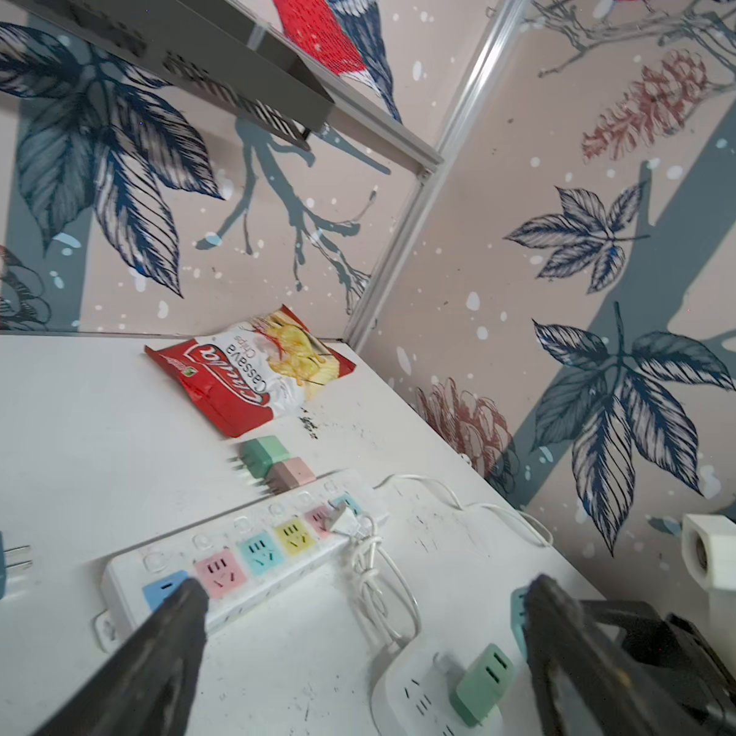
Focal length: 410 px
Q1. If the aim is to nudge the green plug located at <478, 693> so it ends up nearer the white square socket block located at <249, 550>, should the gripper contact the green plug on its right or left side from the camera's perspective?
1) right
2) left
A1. 1

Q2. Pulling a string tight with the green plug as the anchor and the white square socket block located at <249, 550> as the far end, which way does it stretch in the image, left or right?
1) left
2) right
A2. 1

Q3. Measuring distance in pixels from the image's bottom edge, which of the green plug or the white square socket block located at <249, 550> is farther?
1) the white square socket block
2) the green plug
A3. 1

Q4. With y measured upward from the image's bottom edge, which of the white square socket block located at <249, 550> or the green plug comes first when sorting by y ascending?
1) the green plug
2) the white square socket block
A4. 1

